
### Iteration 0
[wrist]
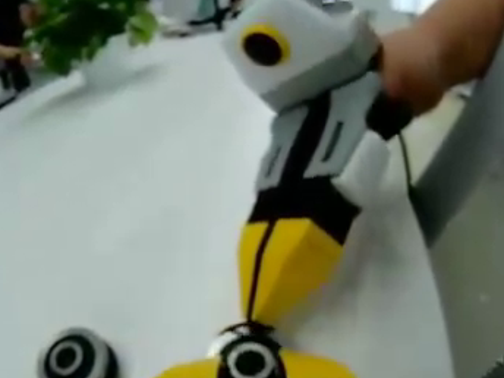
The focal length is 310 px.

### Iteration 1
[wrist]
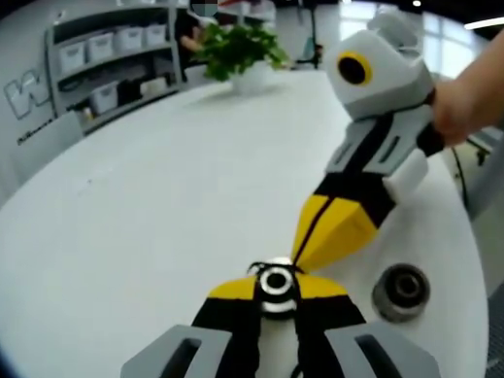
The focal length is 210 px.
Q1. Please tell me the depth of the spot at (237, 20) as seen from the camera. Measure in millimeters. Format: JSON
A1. {"result_mm": 2576}

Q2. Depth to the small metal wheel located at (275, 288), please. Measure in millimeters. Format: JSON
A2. {"result_mm": 122}

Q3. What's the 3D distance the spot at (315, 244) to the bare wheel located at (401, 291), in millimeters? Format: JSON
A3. {"result_mm": 71}

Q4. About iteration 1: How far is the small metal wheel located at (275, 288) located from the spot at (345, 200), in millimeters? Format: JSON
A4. {"result_mm": 70}

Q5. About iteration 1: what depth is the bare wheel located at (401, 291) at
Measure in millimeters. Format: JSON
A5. {"result_mm": 95}

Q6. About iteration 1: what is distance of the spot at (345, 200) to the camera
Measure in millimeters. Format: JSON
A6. {"result_mm": 111}

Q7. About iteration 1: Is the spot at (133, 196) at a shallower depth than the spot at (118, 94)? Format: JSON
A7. {"result": true}

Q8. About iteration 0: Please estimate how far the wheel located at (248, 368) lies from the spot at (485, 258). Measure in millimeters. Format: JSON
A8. {"result_mm": 1577}

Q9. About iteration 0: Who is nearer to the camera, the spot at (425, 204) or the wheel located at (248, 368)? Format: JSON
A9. {"result": "wheel located at (248, 368)"}

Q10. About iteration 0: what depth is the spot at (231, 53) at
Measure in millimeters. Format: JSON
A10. {"result_mm": 168}

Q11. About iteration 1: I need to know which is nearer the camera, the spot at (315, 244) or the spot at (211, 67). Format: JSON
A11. {"result": "spot at (315, 244)"}

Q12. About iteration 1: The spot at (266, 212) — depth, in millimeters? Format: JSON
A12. {"result_mm": 204}

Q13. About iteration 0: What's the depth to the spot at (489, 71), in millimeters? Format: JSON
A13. {"result_mm": 176}

